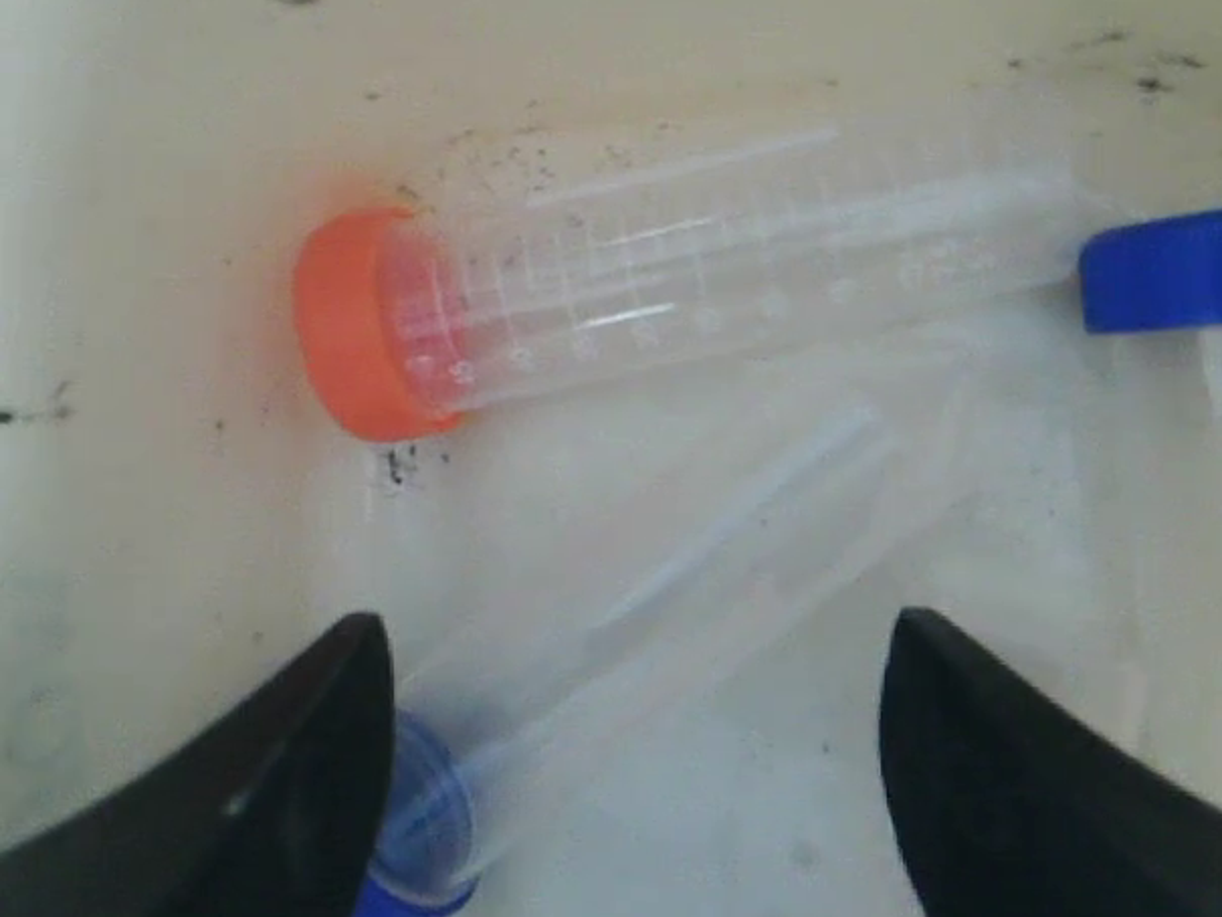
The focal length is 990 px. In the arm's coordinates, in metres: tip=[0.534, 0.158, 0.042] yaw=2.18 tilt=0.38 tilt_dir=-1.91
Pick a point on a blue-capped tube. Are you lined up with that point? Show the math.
Blue-capped tube: at (667, 584)
Going straight down, the gripper lands at: (693, 605)
Offset right in the image ~ -0.004 m
Offset up in the image ~ 0.003 m
Image right, in the arm's axes = (cos(yaw), sin(yaw)) = (cos(2.18), sin(2.18)) = (-0.572, 0.820)
Image up, in the arm's axes = (-sin(yaw), cos(yaw)) = (-0.820, -0.572)
Move = offset right * image right + offset up * image up = -0.004 * (-0.572, 0.820) + 0.003 * (-0.820, -0.572) = (0.000, -0.005) m
Goal = tip + move = (0.534, 0.158) + (0.000, -0.005) = (0.534, 0.153) m
Distance to move = sqrt(0.000**2 + (-0.005)**2) = 0.005 m
Lined up (within 0.02 m)? 0.005 < 0.02, so yes
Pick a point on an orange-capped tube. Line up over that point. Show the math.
Orange-capped tube: at (687, 279)
Going straight down, the gripper lands at: (693, 605)
Offset right in the image ~ -0.001 m
Offset up in the image ~ 0.051 m
Image right, in the arm's axes = (cos(yaw), sin(yaw)) = (cos(2.18), sin(2.18)) = (-0.572, 0.820)
Image up, in the arm's axes = (-sin(yaw), cos(yaw)) = (-0.820, -0.572)
Move = offset right * image right + offset up * image up = -0.001 * (-0.572, 0.820) + 0.051 * (-0.820, -0.572) = (-0.041, -0.030) m
Goal = tip + move = (0.534, 0.158) + (-0.041, -0.030) = (0.493, 0.128) m
Distance to move = sqrt((-0.041)**2 + (-0.030)**2) = 0.051 m
Lined up already (within 0.02 m)? 0.051 >= 0.02, so no
